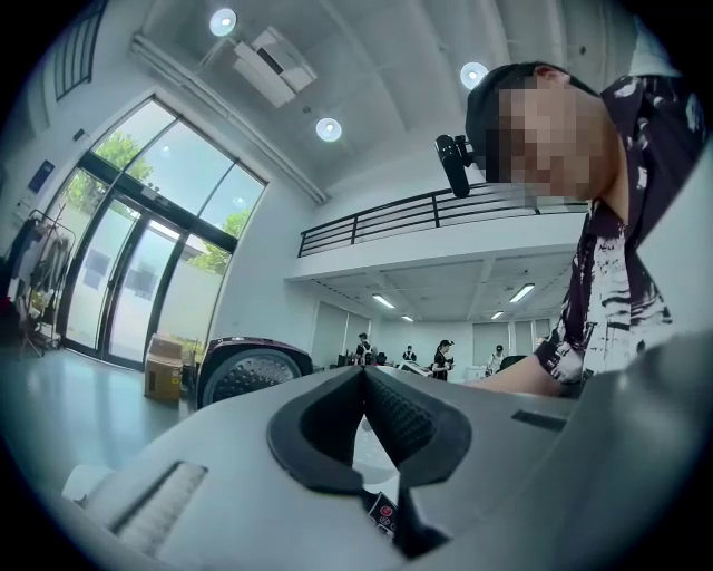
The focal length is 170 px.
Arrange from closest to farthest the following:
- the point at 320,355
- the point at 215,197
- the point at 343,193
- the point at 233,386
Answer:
1. the point at 233,386
2. the point at 215,197
3. the point at 343,193
4. the point at 320,355

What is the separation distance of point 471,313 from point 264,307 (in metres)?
6.17

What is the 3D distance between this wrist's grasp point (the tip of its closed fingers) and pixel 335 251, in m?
3.06

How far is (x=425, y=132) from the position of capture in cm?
310.5

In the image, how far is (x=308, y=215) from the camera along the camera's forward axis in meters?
4.38

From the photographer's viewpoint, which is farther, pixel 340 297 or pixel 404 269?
pixel 340 297

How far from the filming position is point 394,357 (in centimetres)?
681.2

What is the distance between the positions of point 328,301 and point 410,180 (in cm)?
375.4

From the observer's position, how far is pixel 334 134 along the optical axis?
110.39 inches

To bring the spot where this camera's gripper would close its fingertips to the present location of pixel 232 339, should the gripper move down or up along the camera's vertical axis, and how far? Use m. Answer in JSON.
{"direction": "down", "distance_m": 0.058}

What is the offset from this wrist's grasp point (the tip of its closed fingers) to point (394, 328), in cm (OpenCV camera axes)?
(160.2, 195.7, 708.4)

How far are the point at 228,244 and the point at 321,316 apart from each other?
2.96m

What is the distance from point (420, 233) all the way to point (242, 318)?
3.42 m

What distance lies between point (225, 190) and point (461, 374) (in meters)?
9.10

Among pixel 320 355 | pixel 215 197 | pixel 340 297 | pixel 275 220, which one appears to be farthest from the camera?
pixel 340 297

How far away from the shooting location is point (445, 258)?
2.07 metres

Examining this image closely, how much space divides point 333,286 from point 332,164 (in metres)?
3.56

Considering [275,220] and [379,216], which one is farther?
[275,220]

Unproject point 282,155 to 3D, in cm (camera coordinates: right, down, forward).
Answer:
(-171.7, -288.4, 308.8)

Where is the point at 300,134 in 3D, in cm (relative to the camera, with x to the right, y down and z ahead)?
(-151.4, -387.5, 341.8)

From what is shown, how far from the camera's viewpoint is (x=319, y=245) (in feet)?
12.05

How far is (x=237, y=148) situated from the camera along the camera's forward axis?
2.58 m

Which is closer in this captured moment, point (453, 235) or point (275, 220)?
point (453, 235)

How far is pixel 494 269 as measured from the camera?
8.494 feet

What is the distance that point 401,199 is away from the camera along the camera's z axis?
9.844 feet

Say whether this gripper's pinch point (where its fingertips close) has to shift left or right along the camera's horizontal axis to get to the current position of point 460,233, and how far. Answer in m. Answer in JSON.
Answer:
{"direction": "right", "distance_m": 1.357}

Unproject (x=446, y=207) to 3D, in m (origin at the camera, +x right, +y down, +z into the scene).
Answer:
(1.414, -1.209, 2.409)
